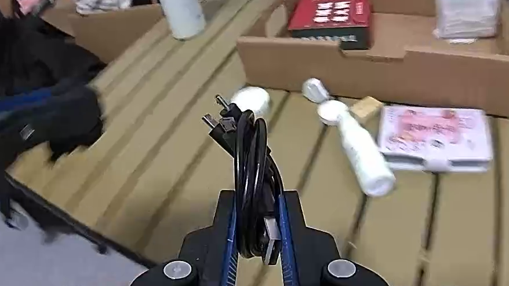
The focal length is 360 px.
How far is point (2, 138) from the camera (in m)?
0.105
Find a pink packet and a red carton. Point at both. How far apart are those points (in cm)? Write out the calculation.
Pink packet: at (436, 136), depth ≈ 28.9 cm
Red carton: at (331, 15), depth ≈ 46.4 cm
Gap across the image ≈ 16.2 cm
Depth gap = 46.4 - 28.9 = 17.5 cm
Straight-line distance = √(gap across the image² + depth gap²) = √(16.2² + 17.5²) = 23.8 cm
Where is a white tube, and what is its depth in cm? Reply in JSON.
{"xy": [357, 148], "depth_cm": 29.3}
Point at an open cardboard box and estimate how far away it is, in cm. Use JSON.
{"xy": [381, 64], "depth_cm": 32.9}
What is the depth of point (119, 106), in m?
0.477
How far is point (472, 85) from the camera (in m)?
0.299
